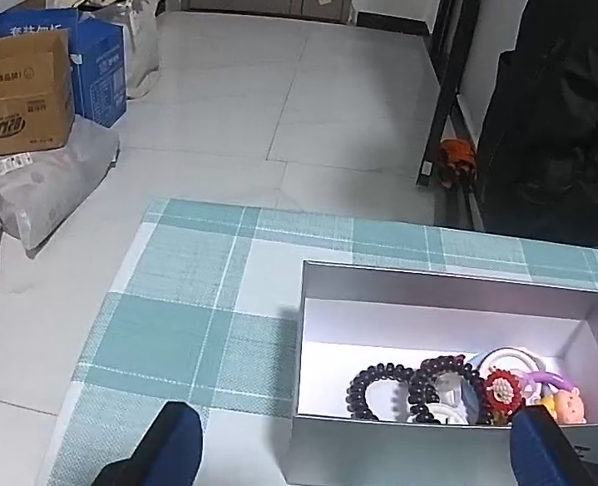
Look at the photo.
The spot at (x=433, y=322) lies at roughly 287mm from the camera.
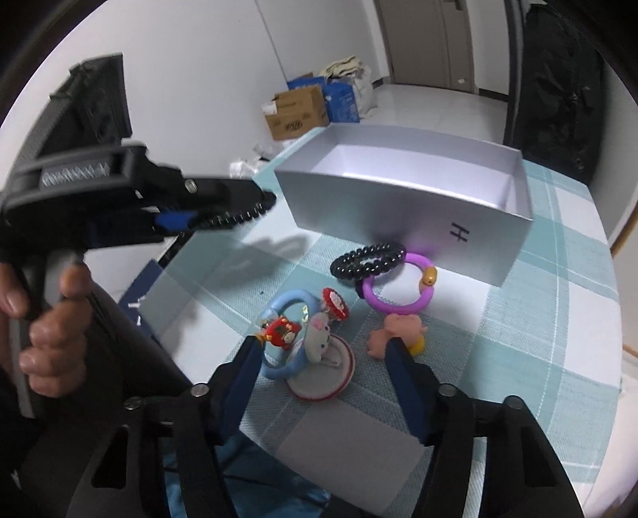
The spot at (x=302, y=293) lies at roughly 166mm from the camera.
